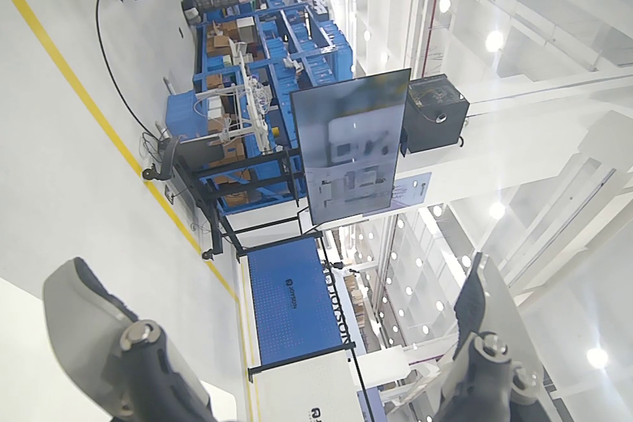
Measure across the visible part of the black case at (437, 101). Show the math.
Actual size ≈ 84.4 cm
Endpoints: (430, 149), (442, 74)
Size in the image = √((442 − 430)² + (149 − 74)²) = 76 px
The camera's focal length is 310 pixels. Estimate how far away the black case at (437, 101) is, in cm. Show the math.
Distance = focal length × actual size ÷ size in the image = 310 × 84.4 ÷ 76 = 344.3 cm
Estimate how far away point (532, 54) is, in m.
4.005
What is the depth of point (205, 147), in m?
2.367
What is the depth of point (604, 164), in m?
3.835
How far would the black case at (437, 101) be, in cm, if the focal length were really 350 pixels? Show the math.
Distance = focal length × actual size ÷ size in the image = 350 × 84.4 ÷ 76 = 388.7 cm
